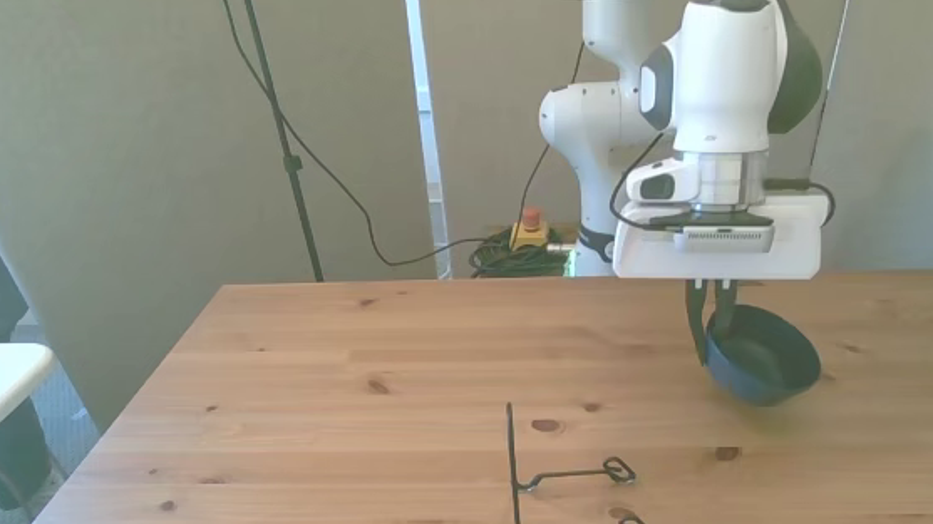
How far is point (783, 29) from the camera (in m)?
0.659
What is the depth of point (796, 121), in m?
0.659
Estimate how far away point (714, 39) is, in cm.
54.8
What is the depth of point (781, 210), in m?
0.611
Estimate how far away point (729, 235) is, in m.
0.630
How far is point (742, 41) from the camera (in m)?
0.543
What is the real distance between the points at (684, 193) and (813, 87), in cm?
18.0
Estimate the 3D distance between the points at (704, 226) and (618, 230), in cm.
8.1
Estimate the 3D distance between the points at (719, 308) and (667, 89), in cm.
21.9
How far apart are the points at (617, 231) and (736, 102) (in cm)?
15.4
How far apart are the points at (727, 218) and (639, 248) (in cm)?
8.7
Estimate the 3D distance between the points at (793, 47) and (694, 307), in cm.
26.8
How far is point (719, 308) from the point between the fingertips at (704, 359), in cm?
6.3
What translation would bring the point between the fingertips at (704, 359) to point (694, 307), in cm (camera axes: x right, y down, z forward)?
-1.9, -5.4, -3.1
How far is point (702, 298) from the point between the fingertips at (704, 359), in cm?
7.3
